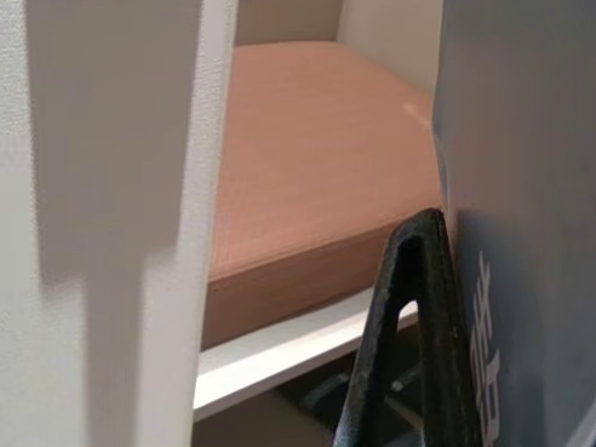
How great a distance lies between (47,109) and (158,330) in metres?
0.161

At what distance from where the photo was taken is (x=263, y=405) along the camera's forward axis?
119.7 centimetres

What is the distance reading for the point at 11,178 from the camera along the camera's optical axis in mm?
349

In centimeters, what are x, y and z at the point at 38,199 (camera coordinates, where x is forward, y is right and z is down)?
(36.3, -11.4, -1.0)

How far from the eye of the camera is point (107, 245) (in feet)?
1.324

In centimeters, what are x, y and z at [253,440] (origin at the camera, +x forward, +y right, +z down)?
(114.0, -6.2, 31.7)

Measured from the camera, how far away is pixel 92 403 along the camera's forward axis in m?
0.454

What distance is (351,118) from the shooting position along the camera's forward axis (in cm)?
102.7

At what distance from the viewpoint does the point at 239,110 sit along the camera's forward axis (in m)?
0.984

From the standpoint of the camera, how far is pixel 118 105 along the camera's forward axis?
1.208ft

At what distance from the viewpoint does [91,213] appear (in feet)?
1.270

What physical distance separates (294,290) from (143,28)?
46.5 centimetres

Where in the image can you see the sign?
[584, 67]

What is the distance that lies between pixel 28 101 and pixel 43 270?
0.288 feet

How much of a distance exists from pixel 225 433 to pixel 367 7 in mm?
670
